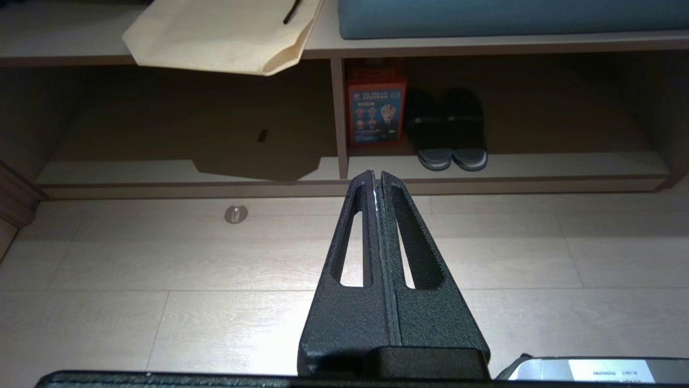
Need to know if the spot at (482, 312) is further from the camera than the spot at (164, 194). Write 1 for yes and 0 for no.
0
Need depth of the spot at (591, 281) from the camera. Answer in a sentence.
Seen from the camera, the spot at (591, 281) lies at a depth of 772mm.
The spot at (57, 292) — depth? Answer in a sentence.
The spot at (57, 292) has a depth from the camera of 795mm.
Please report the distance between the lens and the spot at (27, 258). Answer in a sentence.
From where the picture was taken, the spot at (27, 258) is about 845mm away.
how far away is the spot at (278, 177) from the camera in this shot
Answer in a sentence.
Along the camera's viewing axis, the spot at (278, 177) is 869mm out.
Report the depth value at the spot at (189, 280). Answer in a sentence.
Relative to the camera, the spot at (189, 280) sits at a depth of 802mm.
